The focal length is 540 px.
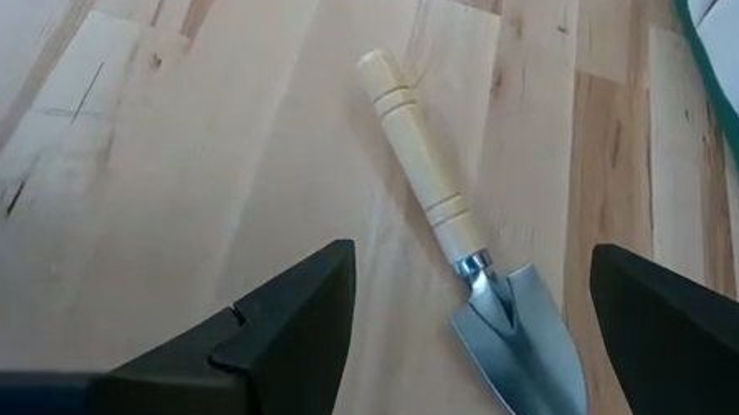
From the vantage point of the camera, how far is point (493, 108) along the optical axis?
0.813 feet

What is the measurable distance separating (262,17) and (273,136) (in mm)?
61

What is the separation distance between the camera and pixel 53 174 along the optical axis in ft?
0.67

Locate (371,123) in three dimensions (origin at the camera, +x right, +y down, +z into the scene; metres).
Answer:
(0.001, -0.037, 0.234)

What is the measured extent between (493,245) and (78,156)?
164 mm

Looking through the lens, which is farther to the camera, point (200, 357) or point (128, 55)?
point (128, 55)

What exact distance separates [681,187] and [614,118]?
0.05m

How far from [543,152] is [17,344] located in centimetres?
21.3

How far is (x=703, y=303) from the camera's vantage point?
0.241ft

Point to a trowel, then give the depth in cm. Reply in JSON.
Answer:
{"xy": [467, 268], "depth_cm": 20.8}

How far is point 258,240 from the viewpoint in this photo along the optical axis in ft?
0.68

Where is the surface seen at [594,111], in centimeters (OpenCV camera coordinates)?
(11.3, -4.8, 25.7)

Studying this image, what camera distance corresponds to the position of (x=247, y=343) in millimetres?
68

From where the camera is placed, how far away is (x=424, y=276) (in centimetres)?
21.3

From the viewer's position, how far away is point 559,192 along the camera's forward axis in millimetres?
237

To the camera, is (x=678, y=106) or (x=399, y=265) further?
(x=678, y=106)

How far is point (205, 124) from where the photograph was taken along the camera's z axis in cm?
22.2

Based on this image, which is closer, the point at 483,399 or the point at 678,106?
the point at 483,399
